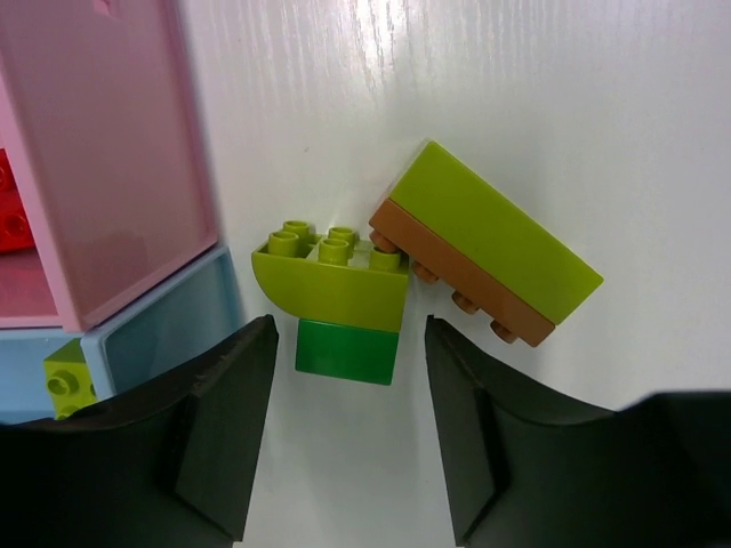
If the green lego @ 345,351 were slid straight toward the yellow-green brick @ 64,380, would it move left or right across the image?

left

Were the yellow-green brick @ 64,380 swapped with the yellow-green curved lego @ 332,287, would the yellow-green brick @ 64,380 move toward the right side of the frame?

yes

